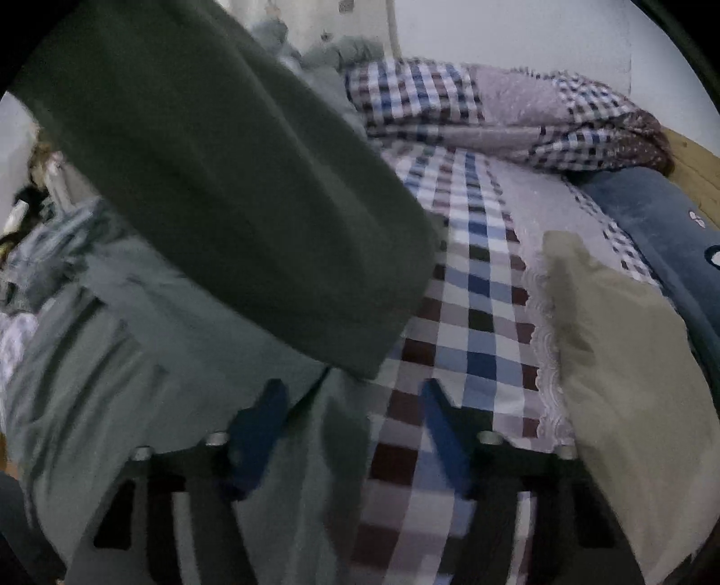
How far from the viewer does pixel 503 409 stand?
0.167 metres

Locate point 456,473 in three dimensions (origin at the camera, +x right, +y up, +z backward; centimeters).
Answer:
(3.4, -5.4, -7.7)

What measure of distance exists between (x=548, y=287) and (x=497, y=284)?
64mm

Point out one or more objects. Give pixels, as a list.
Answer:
- dark green sleeve [234, 189]

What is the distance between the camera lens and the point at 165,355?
166 mm

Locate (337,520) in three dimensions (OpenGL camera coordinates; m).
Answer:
(-0.009, -0.105, -0.110)

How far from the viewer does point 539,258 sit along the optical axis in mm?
271

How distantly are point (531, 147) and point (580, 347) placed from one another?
59.2 cm

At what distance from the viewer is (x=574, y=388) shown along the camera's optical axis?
0.157 m

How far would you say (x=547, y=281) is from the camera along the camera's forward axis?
0.817 ft

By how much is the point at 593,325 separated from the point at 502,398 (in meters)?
0.119

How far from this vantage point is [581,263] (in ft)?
0.717

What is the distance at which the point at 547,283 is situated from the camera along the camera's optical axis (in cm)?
24.8

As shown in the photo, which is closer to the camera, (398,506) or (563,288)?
(398,506)

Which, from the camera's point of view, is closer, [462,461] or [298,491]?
[462,461]

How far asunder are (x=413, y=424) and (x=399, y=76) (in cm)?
73.0

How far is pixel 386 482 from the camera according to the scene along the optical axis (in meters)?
0.128

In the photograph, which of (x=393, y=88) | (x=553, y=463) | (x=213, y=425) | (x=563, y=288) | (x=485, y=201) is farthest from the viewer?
(x=393, y=88)
